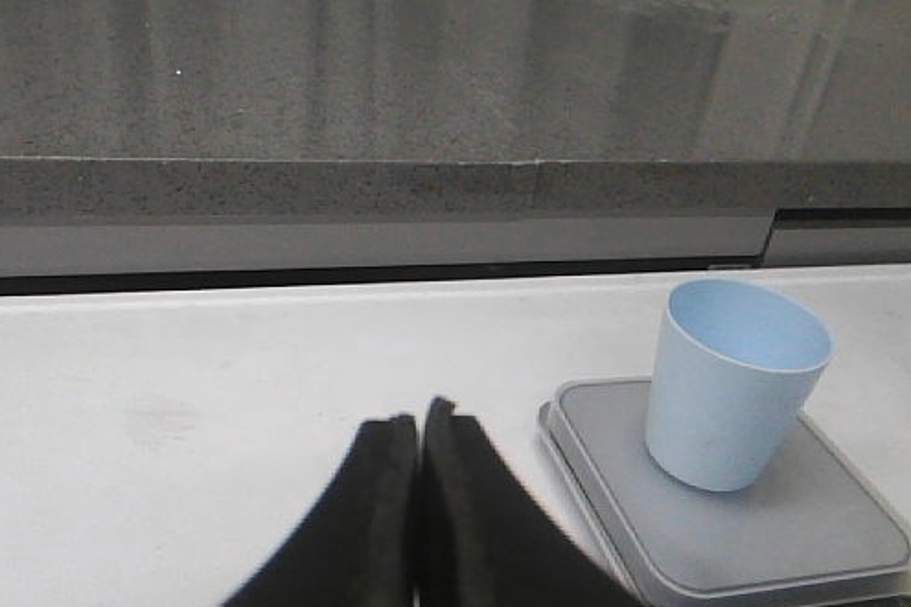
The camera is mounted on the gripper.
Prompt: Guess the length of the cup located at (753, 346). Give it in millimeters.
Response: The real-world length of the cup located at (753, 346) comes to approximately 102 millimeters.

